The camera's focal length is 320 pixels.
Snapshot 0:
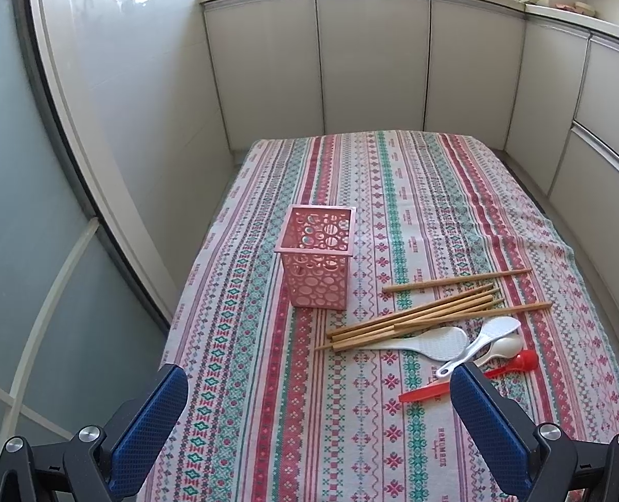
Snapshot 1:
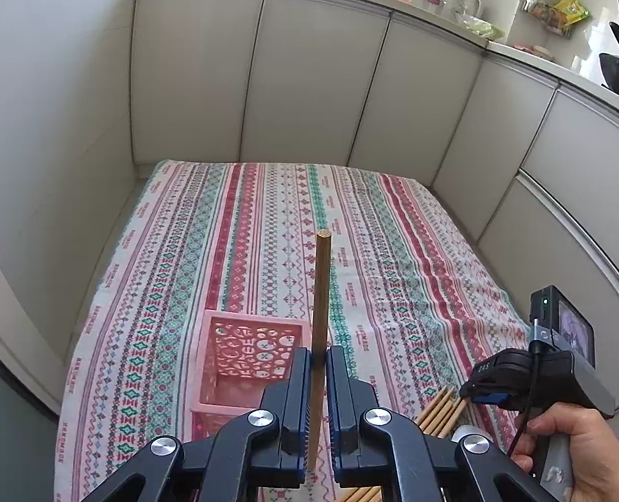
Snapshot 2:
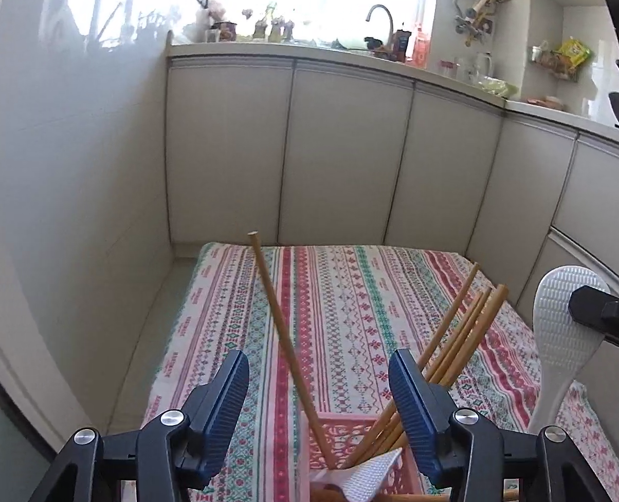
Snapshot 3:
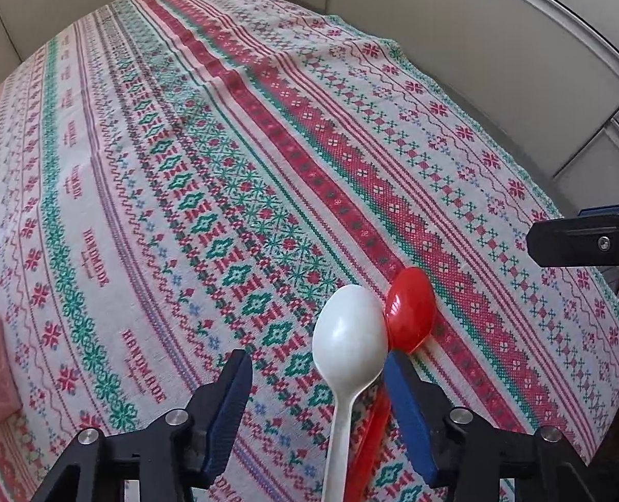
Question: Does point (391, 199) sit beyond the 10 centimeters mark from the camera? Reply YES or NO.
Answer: YES

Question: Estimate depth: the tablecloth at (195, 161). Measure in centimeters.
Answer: 18.7

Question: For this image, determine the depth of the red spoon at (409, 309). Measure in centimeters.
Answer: 14.6

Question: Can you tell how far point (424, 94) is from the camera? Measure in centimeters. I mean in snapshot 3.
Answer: 22.6

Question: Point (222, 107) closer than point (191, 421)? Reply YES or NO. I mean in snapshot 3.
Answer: NO

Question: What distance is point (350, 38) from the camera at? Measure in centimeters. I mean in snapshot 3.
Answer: 25.7

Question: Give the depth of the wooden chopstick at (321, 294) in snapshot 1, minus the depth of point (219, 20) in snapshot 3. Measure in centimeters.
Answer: -15.3

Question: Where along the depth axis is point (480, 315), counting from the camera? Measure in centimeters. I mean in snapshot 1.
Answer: 42.6

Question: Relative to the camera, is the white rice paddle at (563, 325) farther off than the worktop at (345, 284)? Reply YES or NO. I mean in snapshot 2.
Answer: NO

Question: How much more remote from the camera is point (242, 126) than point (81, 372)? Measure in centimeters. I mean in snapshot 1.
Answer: 77.7

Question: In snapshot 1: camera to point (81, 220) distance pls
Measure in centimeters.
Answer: 64.0

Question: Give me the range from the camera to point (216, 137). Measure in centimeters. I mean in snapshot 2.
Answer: 95.3

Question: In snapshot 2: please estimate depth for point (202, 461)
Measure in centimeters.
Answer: 6.5

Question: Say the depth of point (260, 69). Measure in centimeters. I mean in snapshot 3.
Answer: 22.2

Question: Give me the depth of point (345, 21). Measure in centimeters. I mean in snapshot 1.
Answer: 80.9

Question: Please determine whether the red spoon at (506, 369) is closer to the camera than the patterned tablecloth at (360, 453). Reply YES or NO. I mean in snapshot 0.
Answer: NO

